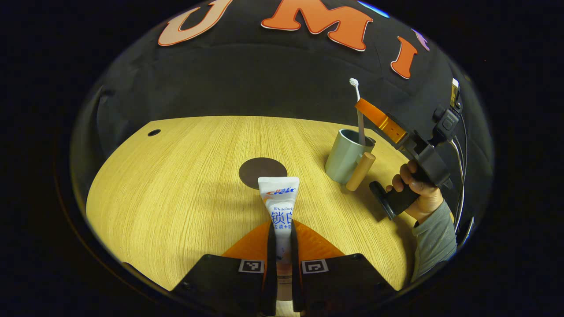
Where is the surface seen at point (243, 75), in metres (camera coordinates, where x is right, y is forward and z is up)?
(-0.146, 0.429, 0.373)

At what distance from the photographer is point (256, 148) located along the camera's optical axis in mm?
361

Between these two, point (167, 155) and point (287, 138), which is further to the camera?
point (287, 138)

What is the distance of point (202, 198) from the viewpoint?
0.210 m

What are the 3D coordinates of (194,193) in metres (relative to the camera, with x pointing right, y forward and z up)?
(-0.157, 0.216, -0.064)

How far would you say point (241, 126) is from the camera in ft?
1.541

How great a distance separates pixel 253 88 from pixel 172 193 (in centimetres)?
50.0

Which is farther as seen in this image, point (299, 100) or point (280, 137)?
point (299, 100)

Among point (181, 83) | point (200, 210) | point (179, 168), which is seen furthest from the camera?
point (181, 83)

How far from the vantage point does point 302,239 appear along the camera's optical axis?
9.5 centimetres

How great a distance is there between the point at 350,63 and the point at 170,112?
0.843 meters

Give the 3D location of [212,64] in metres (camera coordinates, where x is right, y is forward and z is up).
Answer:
(-0.257, 0.355, 0.413)

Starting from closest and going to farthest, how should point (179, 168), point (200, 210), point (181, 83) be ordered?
1. point (200, 210)
2. point (179, 168)
3. point (181, 83)

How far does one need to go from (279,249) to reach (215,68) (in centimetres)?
60.8

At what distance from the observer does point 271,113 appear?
23.08 inches

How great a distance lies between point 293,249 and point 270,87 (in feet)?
1.915

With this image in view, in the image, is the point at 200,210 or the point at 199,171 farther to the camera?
the point at 199,171

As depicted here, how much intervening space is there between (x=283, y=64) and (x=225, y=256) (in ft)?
1.976

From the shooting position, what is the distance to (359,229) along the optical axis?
192 mm

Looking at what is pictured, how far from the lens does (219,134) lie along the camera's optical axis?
40.2 cm

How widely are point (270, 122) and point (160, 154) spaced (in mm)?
408

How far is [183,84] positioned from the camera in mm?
386

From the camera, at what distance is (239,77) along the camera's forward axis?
0.432 meters
